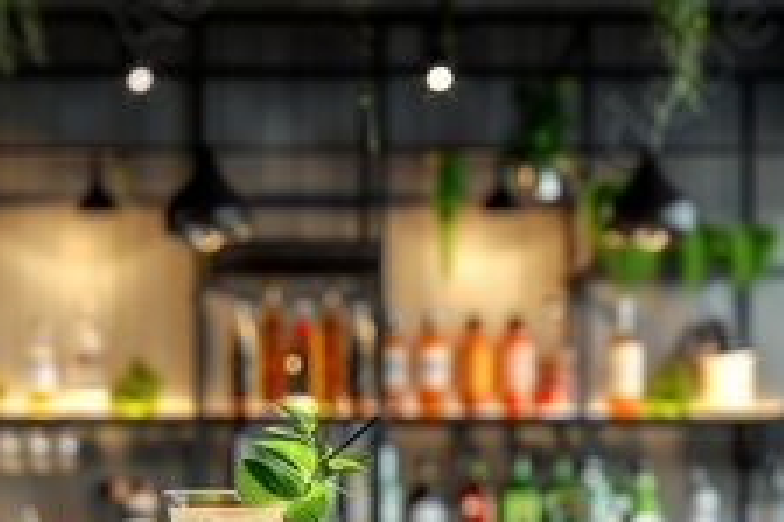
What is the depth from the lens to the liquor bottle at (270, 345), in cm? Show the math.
Edge pixels: (270, 287), (273, 404)
Actual span across the view ≈ 34.5 cm
Span in pixels = sqrt((273 - 270)^2 + (404 - 287)^2) = 117 px
Focal length ≈ 2190 px
Distance from the camera = focal length * actual span / span in pixels = 2190 * 34.5 / 117 = 645.8 cm
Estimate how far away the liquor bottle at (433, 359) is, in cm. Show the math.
Edge pixels: (430, 313), (432, 417)
Actual span across the view ≈ 30.1 cm
Span in pixels = sqrt((432 - 430)^2 + (417 - 313)^2) = 104 px
Distance from the camera = focal length * actual span / span in pixels = 2190 * 30.1 / 104 = 633.8 cm
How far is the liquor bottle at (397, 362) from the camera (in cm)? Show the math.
Edge pixels: (393, 318), (400, 417)
Actual span across the view ≈ 29.0 cm
Span in pixels = sqrt((400 - 393)^2 + (417 - 318)^2) = 99 px
Distance from the camera = focal length * actual span / span in pixels = 2190 * 29.0 / 99 = 641.5 cm
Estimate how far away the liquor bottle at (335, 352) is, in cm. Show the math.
Edge pixels: (332, 291), (336, 414)
Actual span across the view ≈ 35.8 cm
Span in pixels = sqrt((336 - 332)^2 + (414 - 291)^2) = 123 px
Distance from the camera = focal length * actual span / span in pixels = 2190 * 35.8 / 123 = 637.4 cm
